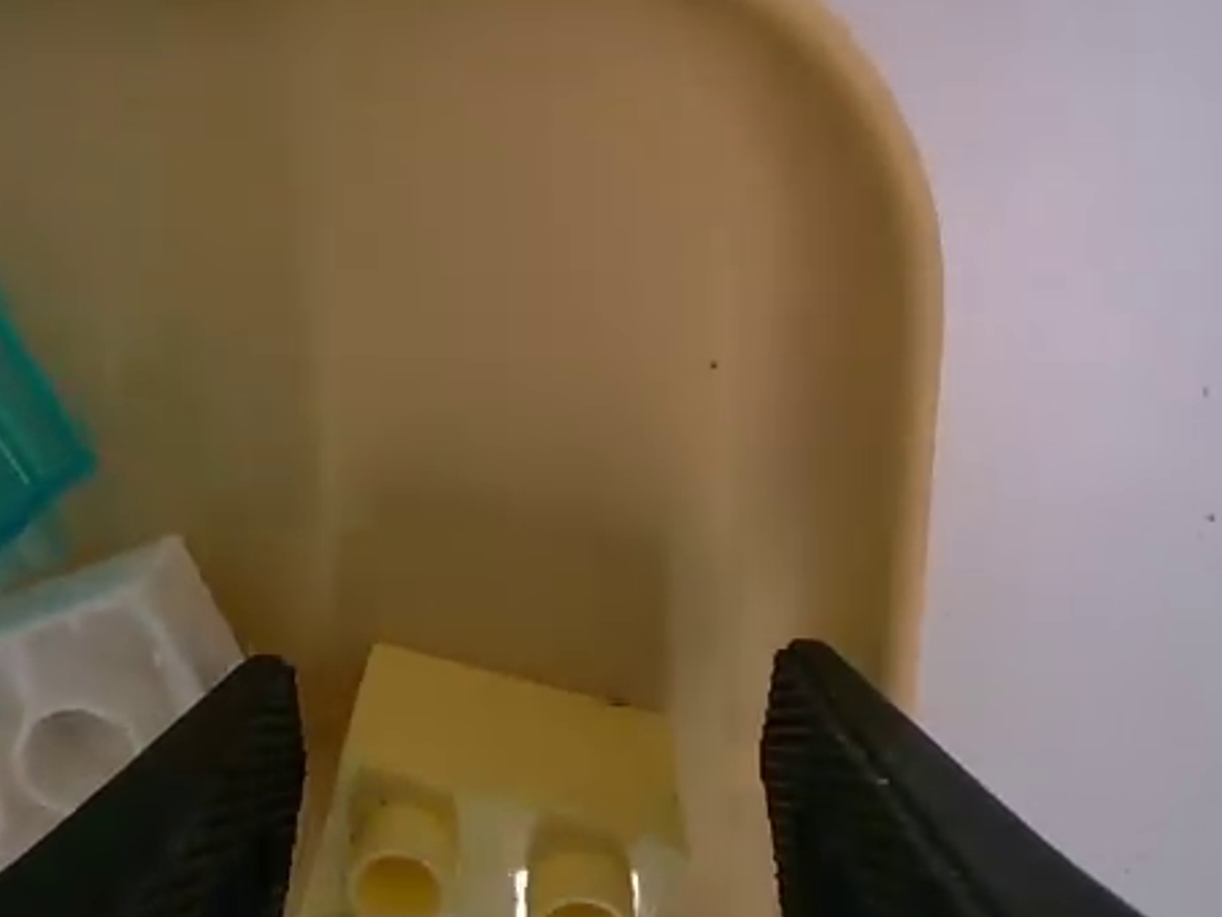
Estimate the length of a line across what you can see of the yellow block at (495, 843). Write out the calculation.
Actual size: about 3.0 cm
Edges: (334, 802), (667, 887)
Size in pixels = sqrt((667 - 334)^2 + (887 - 802)^2) = 344 px
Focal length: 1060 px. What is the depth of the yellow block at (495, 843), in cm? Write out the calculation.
Distance = focal length * actual size / size in pixels = 1060 * 3.0 / 344 = 9.2 cm
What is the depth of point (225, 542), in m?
0.110
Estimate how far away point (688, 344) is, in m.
0.102
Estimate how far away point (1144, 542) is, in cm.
10.7
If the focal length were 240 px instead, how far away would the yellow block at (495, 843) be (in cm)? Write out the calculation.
Distance = focal length * actual size / size in pixels = 240 * 3.0 / 344 = 2.1 cm
